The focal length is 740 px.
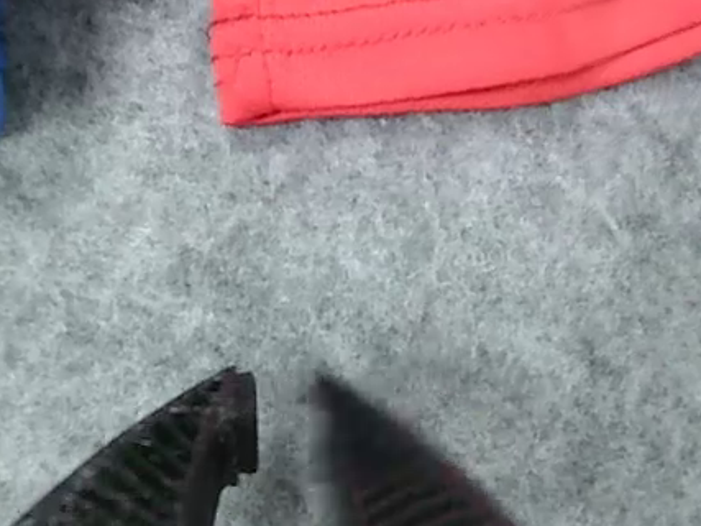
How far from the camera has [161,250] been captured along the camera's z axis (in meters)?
0.135

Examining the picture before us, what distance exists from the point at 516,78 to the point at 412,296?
4.4 centimetres

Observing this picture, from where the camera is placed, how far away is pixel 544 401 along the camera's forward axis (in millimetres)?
142

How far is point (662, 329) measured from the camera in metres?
0.147

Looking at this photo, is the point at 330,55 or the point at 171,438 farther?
the point at 330,55

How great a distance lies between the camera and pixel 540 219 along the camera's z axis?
0.146 m

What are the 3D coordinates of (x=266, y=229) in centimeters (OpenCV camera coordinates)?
(-1.6, -0.6, 13.8)

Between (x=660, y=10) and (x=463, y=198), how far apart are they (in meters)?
0.051

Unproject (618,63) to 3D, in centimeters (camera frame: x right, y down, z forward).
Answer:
(5.0, -3.7, 14.6)

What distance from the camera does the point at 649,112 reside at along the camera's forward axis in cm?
15.1

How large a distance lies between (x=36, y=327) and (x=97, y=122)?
0.039 m

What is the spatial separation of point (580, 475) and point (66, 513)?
3.73 inches

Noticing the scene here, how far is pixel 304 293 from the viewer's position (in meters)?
0.138

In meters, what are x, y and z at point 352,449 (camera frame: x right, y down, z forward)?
(0.000, 0.029, 0.115)

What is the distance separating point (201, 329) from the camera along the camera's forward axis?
134 mm

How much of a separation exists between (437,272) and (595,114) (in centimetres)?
4.4

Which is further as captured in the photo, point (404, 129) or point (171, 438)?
point (404, 129)

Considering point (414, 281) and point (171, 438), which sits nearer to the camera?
point (171, 438)

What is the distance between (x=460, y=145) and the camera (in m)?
0.145

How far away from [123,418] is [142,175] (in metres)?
0.044

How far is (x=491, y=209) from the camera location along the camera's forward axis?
14.4cm
